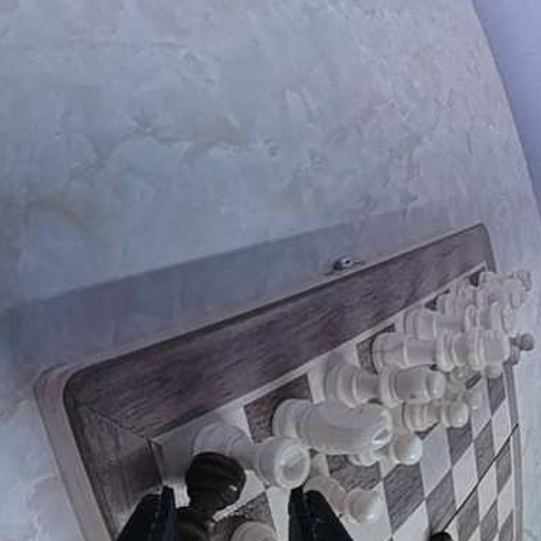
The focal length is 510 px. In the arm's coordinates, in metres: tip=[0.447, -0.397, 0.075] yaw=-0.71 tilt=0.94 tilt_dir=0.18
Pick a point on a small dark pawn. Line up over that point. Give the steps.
Small dark pawn: at (216, 479)
Where the gripper would land: (136, 482)
Gap right in the image ≈ 0.016 m
Gap up in the image ≈ 0.002 m
Image right, in the arm's axes = (cos(yaw), sin(yaw)) = (cos(-0.71), sin(-0.71)) = (0.758, -0.652)
Image up, in the arm's axes = (-sin(yaw), cos(yaw)) = (0.652, 0.758)
Move = gap right × image right + gap up × image up = 0.016 × (0.758, -0.652) + 0.002 × (0.652, 0.758) = (0.013, -0.009) m
Goal = tip + move = (0.447, -0.397) + (0.013, -0.009) = (0.460, -0.406) m
Length of the move = √(0.013² + (-0.009)²) = 0.016 m
Lined up before moving (within 0.02 m)? 0.016 < 0.02, so yes
